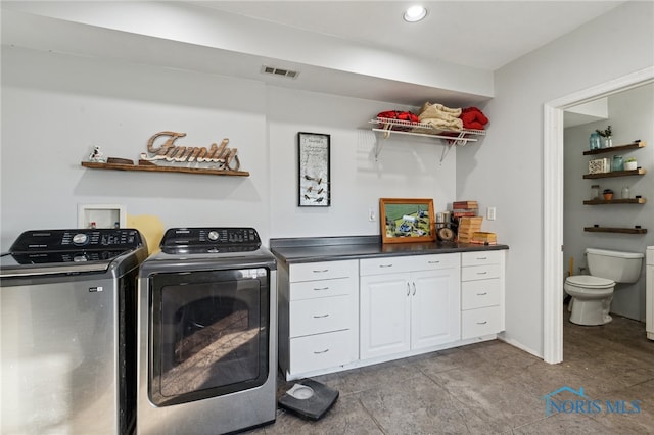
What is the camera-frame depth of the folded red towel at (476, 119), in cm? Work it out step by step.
Opposite edges: (460, 118), (488, 118)
Real span across the view ~ 26.5 cm
Apparent span = 488 - 460 = 28 px
Focal length ~ 300 px
Distance = focal length * real span / apparent span = 300 * 26.5 / 28 = 283.9 cm
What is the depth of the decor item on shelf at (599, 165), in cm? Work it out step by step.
Opposite edges: (587, 167), (610, 164)
Real span across the view ~ 26.8 cm
Apparent span = sqrt((610 - 587)**2 + (167 - 164)**2) = 23 px
Distance = focal length * real span / apparent span = 300 * 26.8 / 23 = 349.6 cm
